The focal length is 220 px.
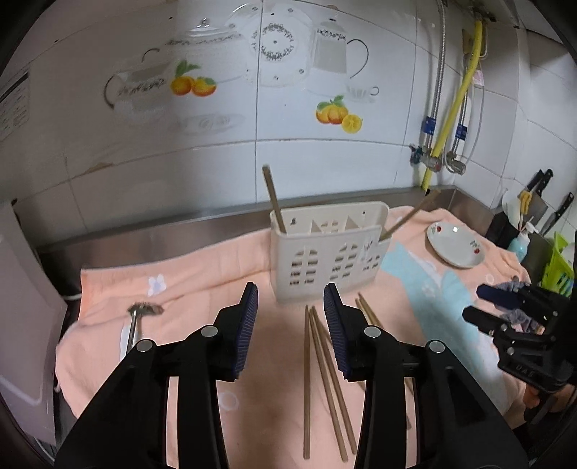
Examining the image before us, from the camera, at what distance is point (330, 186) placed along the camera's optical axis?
1.388 ft

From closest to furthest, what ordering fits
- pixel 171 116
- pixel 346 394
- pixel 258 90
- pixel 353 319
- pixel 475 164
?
pixel 353 319 → pixel 346 394 → pixel 171 116 → pixel 258 90 → pixel 475 164

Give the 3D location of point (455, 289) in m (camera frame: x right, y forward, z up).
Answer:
(0.357, 0.372, -0.122)

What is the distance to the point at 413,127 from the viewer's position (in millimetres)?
411

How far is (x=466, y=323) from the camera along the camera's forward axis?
30.0cm

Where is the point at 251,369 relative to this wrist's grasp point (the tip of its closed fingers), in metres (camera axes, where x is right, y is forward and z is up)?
(-0.051, 0.120, -0.144)

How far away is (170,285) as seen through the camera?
33.2cm

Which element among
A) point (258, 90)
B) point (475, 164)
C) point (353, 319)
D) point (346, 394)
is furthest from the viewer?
point (475, 164)

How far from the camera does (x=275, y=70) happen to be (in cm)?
26.4

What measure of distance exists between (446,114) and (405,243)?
369 millimetres

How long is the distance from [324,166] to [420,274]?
0.999 ft

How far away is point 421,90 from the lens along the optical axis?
357mm

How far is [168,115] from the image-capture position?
0.247 meters

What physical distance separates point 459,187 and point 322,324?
0.647m

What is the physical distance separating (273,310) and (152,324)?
0.644 ft

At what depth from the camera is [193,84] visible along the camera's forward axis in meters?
0.236

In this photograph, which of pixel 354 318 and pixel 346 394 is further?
pixel 346 394

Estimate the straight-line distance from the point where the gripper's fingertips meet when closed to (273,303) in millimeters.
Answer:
230

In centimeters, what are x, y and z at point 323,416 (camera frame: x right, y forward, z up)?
(4.0, 20.0, -22.3)

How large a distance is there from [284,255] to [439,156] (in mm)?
508

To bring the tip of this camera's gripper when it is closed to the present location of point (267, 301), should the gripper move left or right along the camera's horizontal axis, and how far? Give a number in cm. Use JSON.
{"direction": "left", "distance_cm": 3.8}

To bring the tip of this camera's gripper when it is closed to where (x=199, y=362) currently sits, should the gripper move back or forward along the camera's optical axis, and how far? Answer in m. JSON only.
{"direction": "back", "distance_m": 0.070}

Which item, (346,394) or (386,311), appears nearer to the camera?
(346,394)

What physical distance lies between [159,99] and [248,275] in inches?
12.80

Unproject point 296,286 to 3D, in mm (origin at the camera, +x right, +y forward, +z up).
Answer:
(10, 324, -79)

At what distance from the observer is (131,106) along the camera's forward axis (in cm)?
21.4
